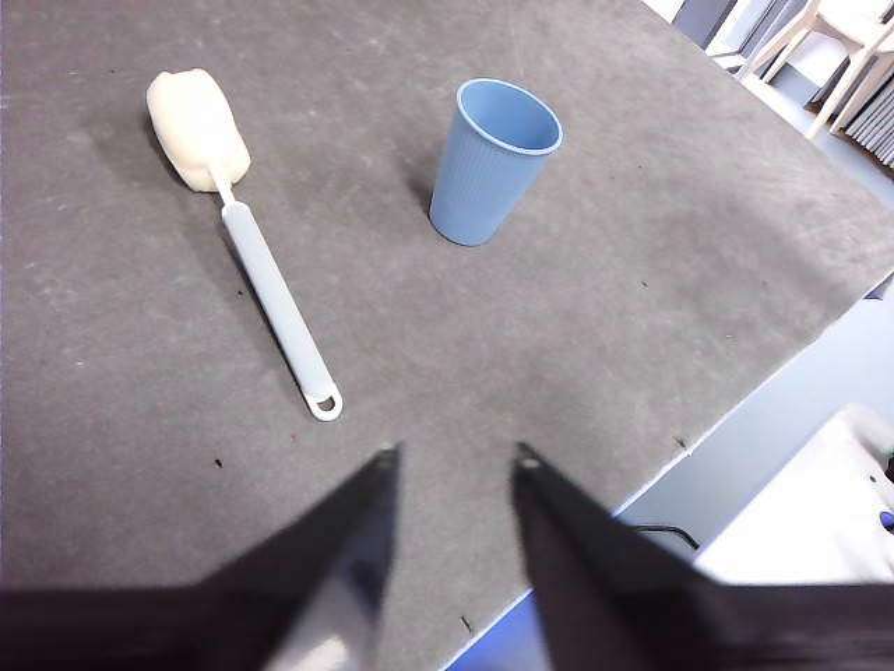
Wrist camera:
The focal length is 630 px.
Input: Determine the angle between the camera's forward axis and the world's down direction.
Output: 42 deg
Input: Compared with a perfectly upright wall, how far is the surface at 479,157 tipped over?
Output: 6 deg
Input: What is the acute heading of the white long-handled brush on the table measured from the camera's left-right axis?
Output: 53 deg
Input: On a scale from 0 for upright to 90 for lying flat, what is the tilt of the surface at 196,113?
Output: 70 deg
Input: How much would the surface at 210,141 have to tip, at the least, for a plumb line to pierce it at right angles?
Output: 42 deg
